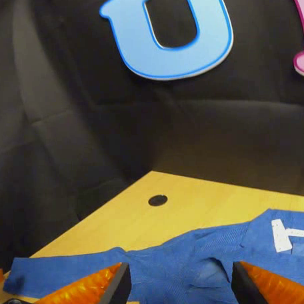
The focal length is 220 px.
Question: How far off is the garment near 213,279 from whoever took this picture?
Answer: ~10.9 inches

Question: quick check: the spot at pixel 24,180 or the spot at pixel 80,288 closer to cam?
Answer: The spot at pixel 80,288

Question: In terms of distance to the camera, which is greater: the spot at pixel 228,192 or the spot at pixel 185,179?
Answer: The spot at pixel 185,179

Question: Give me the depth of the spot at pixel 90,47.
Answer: ~21.1 inches

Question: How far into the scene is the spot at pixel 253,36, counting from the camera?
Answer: ~12.4 inches

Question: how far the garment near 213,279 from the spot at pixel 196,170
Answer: ~14.4 inches

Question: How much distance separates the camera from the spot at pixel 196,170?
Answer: ~23.6 inches

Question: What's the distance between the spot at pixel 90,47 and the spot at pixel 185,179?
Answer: ~20.8 inches

